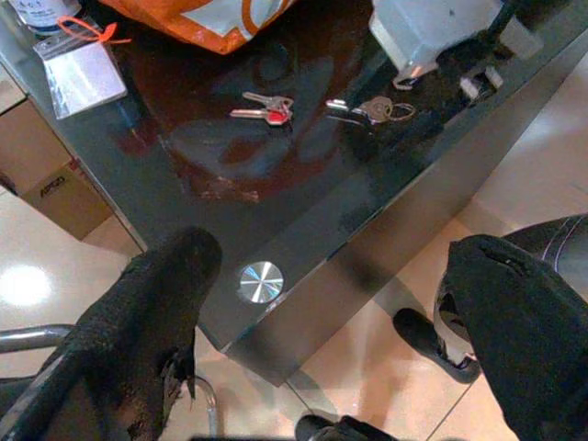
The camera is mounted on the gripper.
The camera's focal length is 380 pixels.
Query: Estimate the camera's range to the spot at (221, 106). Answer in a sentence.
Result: The spot at (221, 106) has a depth from the camera of 31 cm.
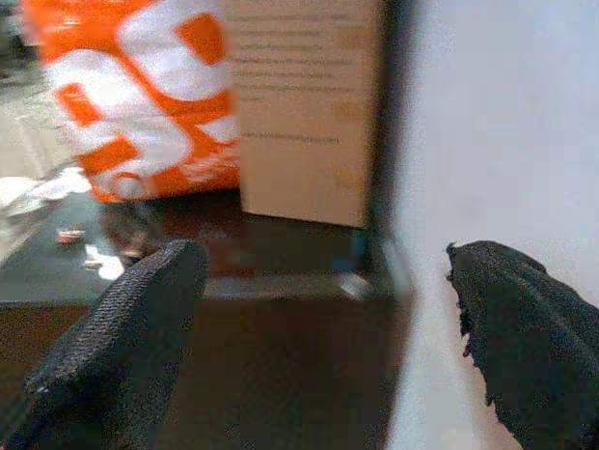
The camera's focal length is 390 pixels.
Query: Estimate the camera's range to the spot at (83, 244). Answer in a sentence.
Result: The spot at (83, 244) has a depth from the camera of 51 cm.
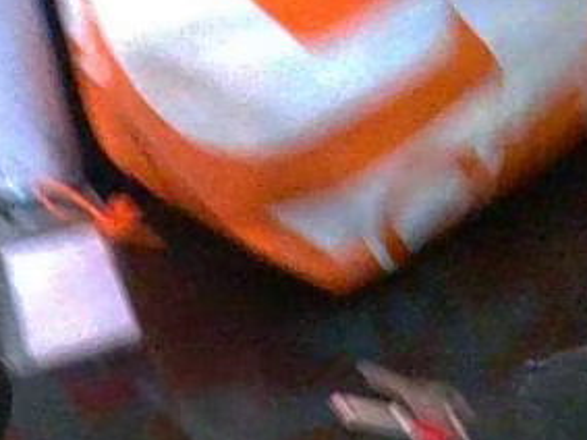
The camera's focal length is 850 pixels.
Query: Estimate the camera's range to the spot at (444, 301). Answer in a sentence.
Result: The spot at (444, 301) has a depth from the camera of 38 cm.
